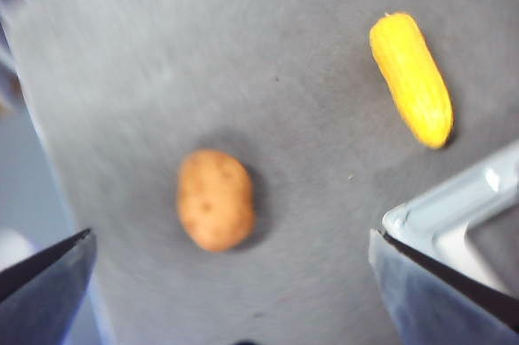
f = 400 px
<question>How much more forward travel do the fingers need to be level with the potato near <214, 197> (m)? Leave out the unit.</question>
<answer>0.167</answer>
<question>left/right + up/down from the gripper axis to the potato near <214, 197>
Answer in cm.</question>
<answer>left: 2.0, down: 6.8</answer>
